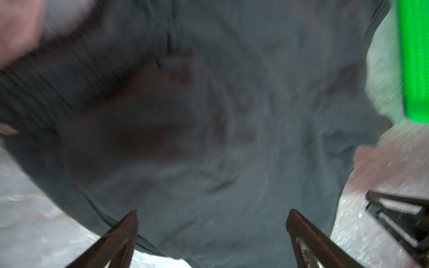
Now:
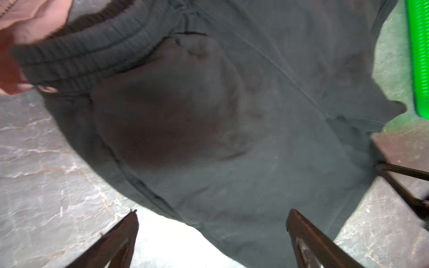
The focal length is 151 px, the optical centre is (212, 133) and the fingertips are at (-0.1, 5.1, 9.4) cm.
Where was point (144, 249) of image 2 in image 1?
out of view
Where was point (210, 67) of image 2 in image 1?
[195, 90]
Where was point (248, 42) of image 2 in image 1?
[237, 60]
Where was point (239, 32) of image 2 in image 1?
[228, 50]
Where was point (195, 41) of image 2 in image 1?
[178, 63]
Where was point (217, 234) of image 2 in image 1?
[205, 264]
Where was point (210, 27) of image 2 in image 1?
[196, 46]
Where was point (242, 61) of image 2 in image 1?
[231, 79]
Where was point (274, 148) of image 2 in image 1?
[264, 172]
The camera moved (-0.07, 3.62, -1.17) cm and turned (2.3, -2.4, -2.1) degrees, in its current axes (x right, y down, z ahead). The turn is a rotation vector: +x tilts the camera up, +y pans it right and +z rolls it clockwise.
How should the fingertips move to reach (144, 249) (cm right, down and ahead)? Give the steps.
In image 1: out of view, so can't triangulate
Depth by eye ≈ 17.8 cm
Right of the camera ≈ -8.1 cm
Down from the camera ≈ 12.8 cm
Offset = (right, down, depth) − fingertips = (-8.1, 12.8, 17.8) − (-0.1, 5.1, 9.4) = (-8.0, 7.7, 8.4) cm
Between the fingers? no
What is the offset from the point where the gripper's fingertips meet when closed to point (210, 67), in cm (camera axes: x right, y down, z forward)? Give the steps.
In image 1: (195, 90)
Lens distortion: small
Corrected for the turn = (195, 90) rotated by (-2.3, 2.4, 2.1) degrees = (203, 96)
Disparity in y = 96 − 67 = 29 px
Pixels from centre = 96 − 133 = -37 px
Depth = (focal length × move down − pixels from centre × move ahead) ÷ disparity = (151 × 3.62 − (-37) × (-1.17)) ÷ 29 = (546.62 − 43.29) ÷ 29 = 503.33 ÷ 29 = 17.4 cm
Right of the camera ≈ -0.3 cm
Down from the camera ≈ -7.1 cm
Offset = (right, down, depth) − fingertips = (-0.3, -7.1, 17.4) − (-0.1, 5.1, 9.4) = (-0.2, -12.2, 8.0) cm
Between the fingers? no
